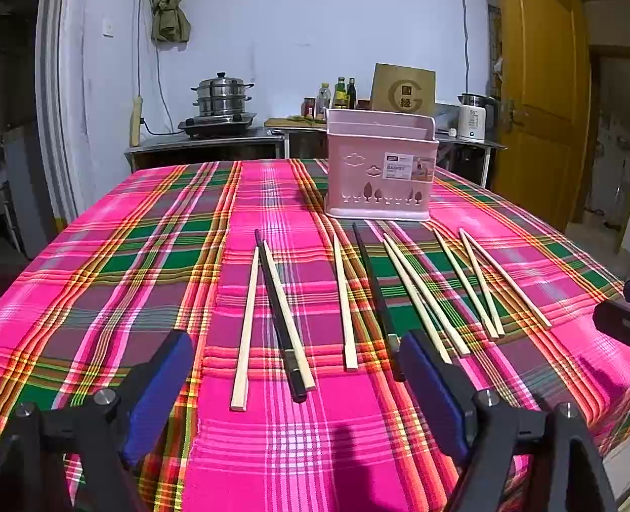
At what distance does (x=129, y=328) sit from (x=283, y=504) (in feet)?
0.558

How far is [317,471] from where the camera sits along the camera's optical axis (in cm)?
12.6

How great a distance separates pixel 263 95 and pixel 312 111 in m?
0.293

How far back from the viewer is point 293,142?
155.0 centimetres

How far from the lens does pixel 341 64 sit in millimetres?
1507

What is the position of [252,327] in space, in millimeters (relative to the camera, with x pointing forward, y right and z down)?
(220, -45, 52)

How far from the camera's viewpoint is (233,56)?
1443 mm

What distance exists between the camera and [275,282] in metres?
0.270

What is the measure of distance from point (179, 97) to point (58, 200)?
3.061ft

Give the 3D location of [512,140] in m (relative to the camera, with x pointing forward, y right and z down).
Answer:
(1.362, 1.089, -0.612)

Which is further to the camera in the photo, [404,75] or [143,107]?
[143,107]

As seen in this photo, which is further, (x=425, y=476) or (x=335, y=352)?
(x=335, y=352)

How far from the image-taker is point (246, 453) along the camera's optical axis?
0.133 metres

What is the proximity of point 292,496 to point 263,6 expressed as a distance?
1.935 meters

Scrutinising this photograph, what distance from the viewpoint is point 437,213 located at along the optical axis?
0.435m

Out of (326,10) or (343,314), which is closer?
(343,314)

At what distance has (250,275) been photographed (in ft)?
0.918

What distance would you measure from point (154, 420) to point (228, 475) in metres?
0.077

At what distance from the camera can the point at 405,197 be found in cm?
39.8

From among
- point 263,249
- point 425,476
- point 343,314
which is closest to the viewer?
point 425,476

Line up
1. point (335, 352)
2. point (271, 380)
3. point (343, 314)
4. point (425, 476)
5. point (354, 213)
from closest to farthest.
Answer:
1. point (425, 476)
2. point (271, 380)
3. point (335, 352)
4. point (343, 314)
5. point (354, 213)

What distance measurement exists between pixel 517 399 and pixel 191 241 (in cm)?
34.4

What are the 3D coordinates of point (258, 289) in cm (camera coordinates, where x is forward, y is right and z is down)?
(26.4, -4.8, 2.9)
